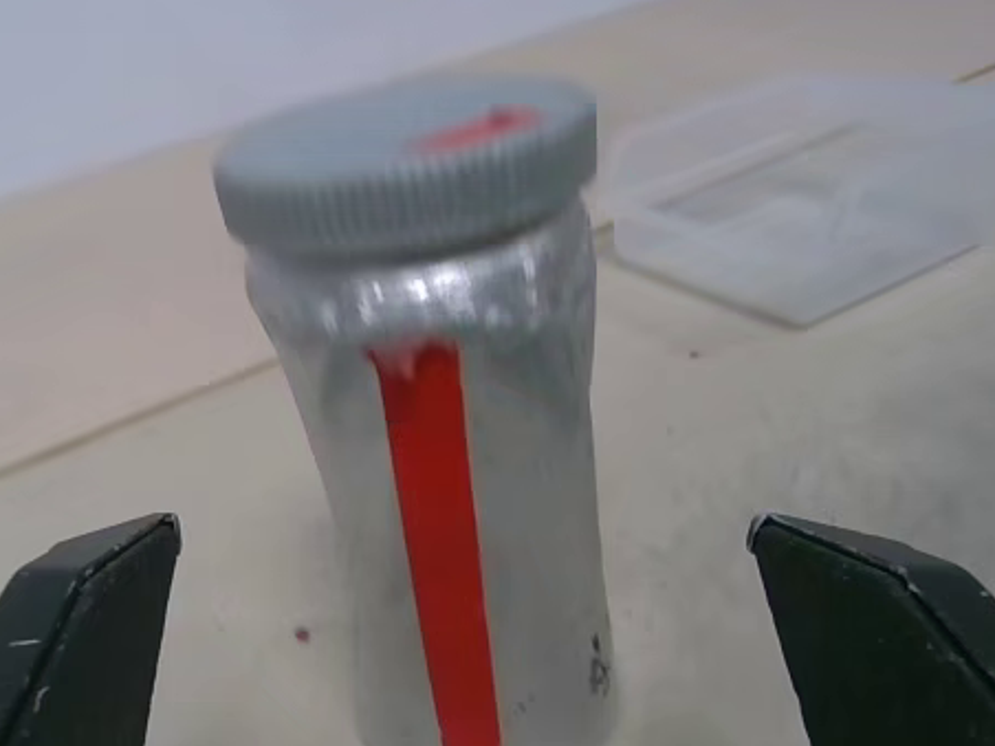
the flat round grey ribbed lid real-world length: 5 centimeters
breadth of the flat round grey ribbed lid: 2 centimeters
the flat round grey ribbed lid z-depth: 10 centimeters
